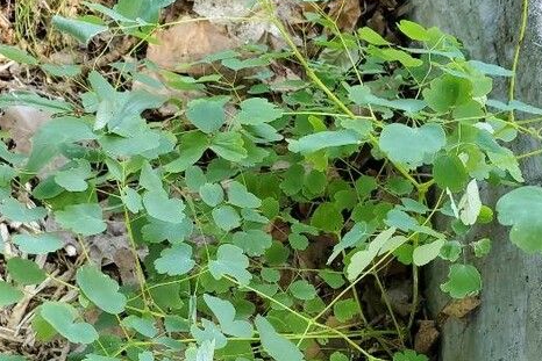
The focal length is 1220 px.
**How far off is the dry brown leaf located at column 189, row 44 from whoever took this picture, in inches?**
29.8

